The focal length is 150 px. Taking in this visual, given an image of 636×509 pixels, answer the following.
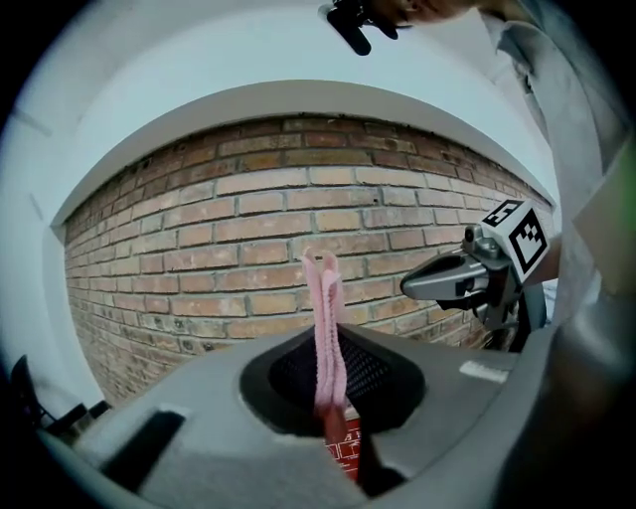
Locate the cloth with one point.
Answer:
(325, 319)

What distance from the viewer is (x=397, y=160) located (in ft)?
1.237

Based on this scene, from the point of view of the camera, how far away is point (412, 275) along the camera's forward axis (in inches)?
7.37

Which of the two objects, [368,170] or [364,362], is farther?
[368,170]

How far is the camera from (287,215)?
0.341m

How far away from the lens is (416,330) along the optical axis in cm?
36.5

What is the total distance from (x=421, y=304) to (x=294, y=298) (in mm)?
353

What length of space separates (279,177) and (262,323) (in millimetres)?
360

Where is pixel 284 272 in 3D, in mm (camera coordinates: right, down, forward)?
(-82, 47, 337)

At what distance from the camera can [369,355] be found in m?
0.066

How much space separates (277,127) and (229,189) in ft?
0.730

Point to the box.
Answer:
(345, 454)

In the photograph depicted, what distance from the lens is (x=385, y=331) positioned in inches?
13.96

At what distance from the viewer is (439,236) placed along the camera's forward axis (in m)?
0.382

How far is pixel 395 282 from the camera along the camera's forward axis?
36.1cm

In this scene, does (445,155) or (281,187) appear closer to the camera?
(281,187)

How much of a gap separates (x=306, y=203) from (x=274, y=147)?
0.184m

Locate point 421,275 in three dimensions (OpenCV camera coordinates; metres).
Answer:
(0.137, 0.032, 0.179)
